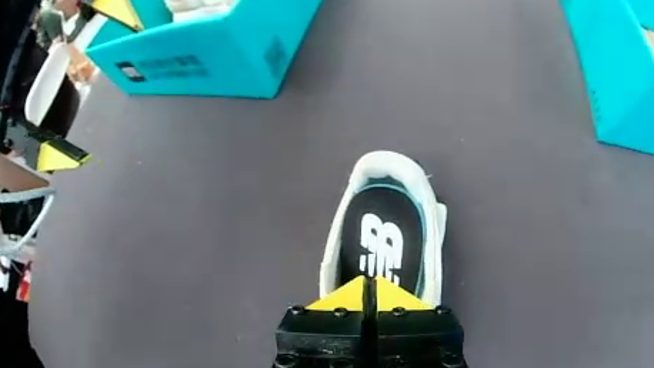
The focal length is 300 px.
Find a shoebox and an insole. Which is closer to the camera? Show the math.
Shoebox: at (233, 53), depth ~ 28.7 cm
Insole: at (383, 223), depth ~ 20.1 cm
Compare the depths: 20.1 < 28.7
Closer: insole
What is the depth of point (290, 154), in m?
0.329
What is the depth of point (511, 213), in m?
0.277
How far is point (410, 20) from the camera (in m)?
0.393
